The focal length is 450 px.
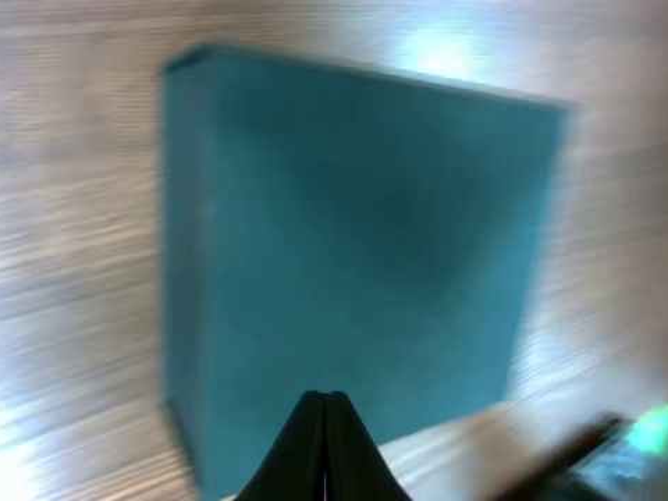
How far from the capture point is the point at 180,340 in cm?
20.8

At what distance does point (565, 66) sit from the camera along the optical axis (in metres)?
0.352

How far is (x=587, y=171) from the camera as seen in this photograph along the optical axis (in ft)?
1.321

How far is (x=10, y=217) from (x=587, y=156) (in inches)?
16.64

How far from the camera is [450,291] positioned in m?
0.229

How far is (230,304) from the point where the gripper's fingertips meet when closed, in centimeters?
8.3

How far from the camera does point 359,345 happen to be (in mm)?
206

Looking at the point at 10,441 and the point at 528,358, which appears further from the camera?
the point at 528,358

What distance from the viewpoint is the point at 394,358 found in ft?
0.723

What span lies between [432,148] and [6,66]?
179 millimetres

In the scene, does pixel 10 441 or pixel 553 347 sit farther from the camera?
pixel 553 347

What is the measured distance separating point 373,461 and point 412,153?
150 mm

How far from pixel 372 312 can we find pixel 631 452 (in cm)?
55.0

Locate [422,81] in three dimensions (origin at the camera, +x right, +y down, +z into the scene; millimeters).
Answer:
(56, -107, 286)

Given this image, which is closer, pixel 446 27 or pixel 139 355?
pixel 139 355

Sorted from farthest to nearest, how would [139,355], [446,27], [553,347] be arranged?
[553,347]
[446,27]
[139,355]

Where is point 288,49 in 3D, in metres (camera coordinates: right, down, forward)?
(-0.024, -0.106, 0.237)

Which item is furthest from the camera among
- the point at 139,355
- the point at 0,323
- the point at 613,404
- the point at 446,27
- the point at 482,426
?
the point at 613,404

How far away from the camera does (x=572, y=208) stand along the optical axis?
40.5 cm

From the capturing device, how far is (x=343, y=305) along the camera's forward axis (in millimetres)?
195

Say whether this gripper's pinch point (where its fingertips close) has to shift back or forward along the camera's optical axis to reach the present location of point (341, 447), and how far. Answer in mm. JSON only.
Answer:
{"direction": "back", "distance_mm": 27}

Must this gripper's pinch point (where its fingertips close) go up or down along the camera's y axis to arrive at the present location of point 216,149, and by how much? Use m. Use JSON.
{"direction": "up", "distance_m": 0.068}

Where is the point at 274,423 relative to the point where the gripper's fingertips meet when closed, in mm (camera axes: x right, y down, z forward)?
(-24, 41, 99)

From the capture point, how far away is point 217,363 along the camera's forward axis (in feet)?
0.564

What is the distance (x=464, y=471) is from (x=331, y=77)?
1.299 feet

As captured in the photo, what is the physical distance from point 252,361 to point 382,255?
0.071 metres

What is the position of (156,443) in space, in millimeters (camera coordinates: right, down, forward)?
(-102, 111, 256)
